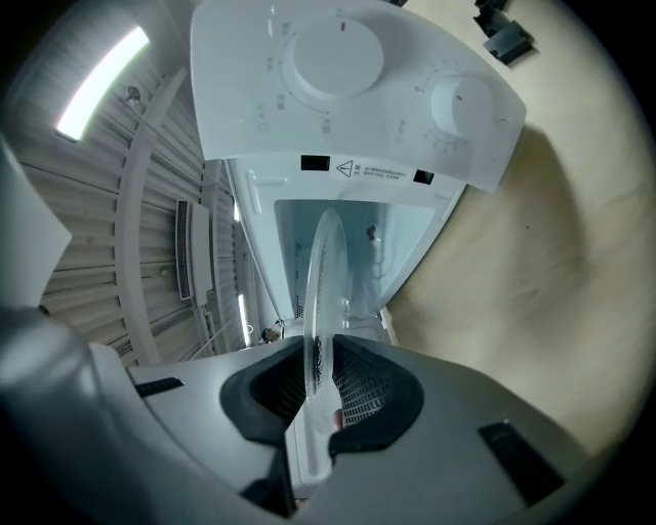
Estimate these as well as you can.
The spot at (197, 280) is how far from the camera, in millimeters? 2004 mm.
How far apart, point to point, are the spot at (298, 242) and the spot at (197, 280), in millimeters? 2449 mm.
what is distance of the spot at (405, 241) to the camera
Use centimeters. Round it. 22 cm.
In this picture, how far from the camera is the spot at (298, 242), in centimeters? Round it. 50 cm.
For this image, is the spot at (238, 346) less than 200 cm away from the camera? No.
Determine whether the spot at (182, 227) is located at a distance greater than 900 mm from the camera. Yes.
